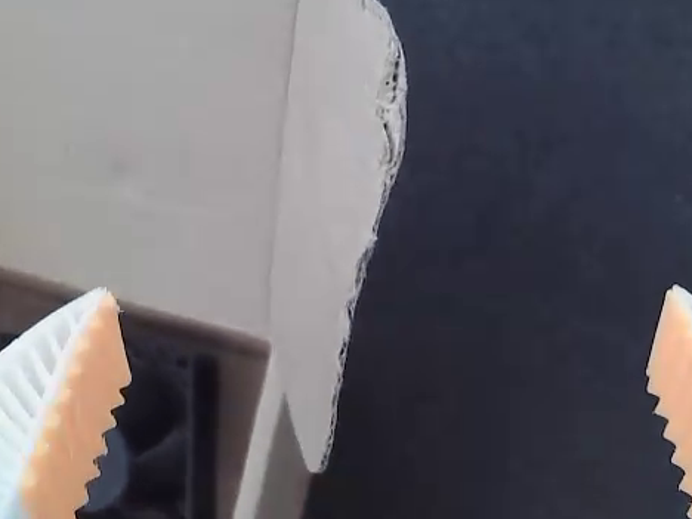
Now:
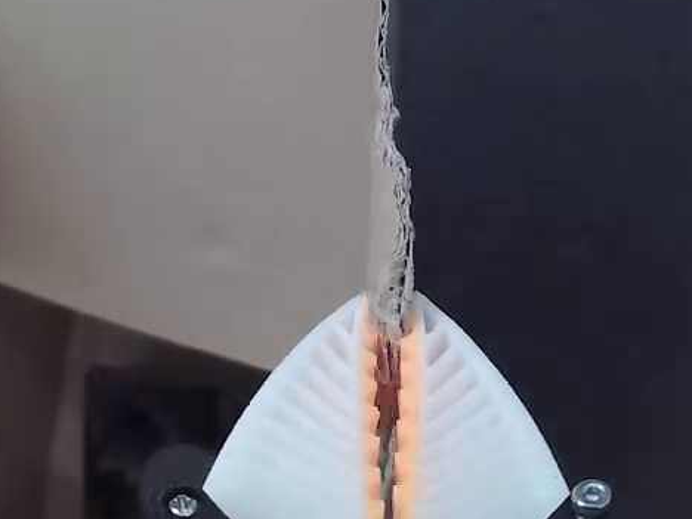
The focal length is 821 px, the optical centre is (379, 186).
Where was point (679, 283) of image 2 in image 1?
[558, 256]
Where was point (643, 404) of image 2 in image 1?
[526, 373]
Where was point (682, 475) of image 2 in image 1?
[570, 443]
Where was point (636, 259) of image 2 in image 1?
[514, 234]
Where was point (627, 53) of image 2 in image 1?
[506, 43]
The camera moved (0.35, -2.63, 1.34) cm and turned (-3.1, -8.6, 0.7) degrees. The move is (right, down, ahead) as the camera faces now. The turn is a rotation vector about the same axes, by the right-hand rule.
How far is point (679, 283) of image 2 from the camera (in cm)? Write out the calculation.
In image 1: (558, 256)
Lens distortion: too large to triangulate
Depth ≈ 28.5 cm
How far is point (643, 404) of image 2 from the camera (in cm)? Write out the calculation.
In image 1: (526, 373)
Lens distortion: too large to triangulate
Depth ≈ 27.7 cm
